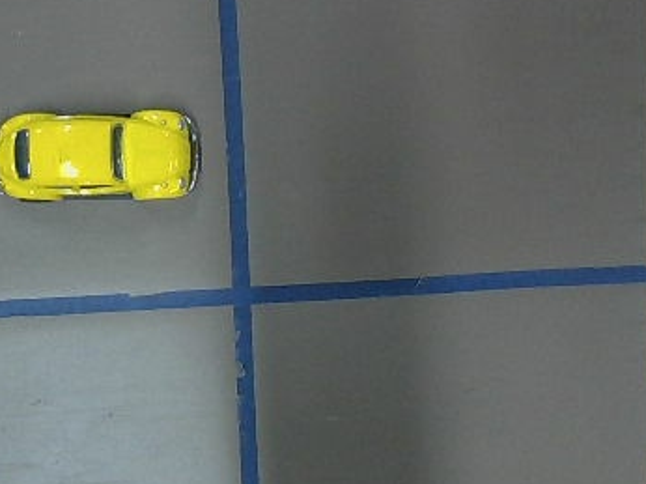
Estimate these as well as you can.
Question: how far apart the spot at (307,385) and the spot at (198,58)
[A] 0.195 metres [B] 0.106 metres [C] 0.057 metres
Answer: A

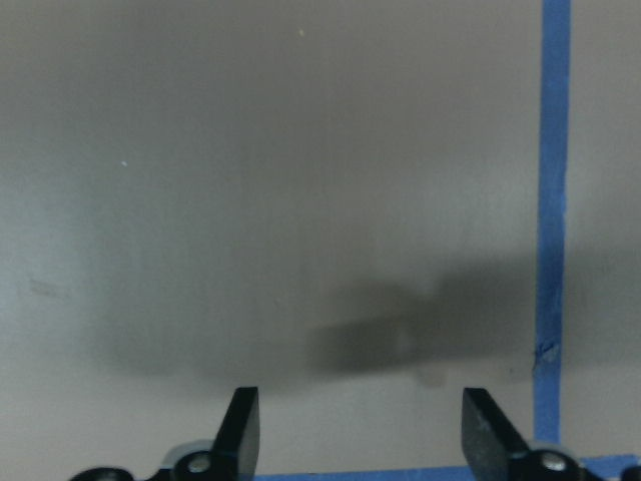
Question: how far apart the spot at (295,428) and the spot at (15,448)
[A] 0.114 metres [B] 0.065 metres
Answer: A

